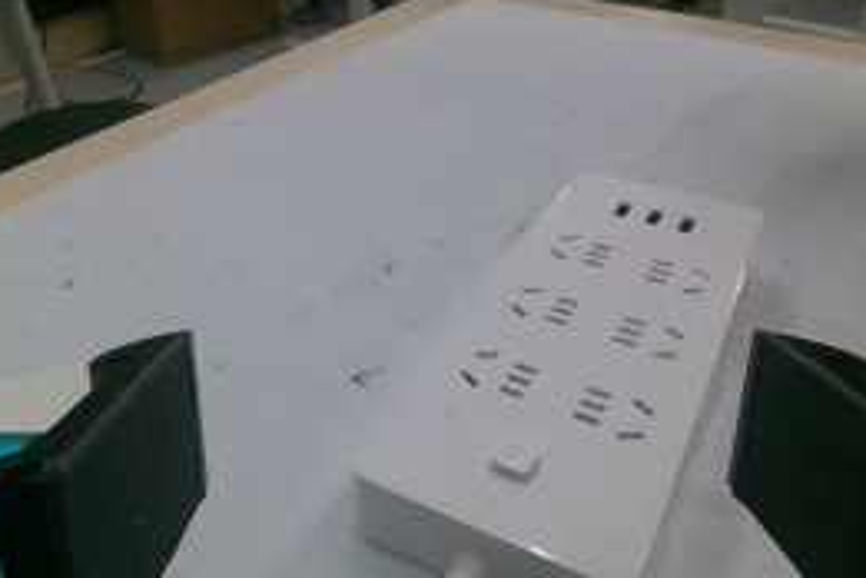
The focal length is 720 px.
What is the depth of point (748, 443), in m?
0.106
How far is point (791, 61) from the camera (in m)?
0.545
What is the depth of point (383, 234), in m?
0.362
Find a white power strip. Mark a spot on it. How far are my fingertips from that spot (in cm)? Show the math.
Where the fingertips would meet: pixel (466, 413), depth ≈ 11.4 cm
White power strip: pixel (519, 466), depth ≈ 20.8 cm
Ahead = object depth − fingertip depth = 20.8 − 11.4 = 9.4 cm
Right of the fingertips ≈ 2.3 cm
Down from the fingertips ≈ 2.2 cm
Distance = √(ahead² + right² + down²) = √(9.4² + 2.3² + 2.2²) = 9.9 cm
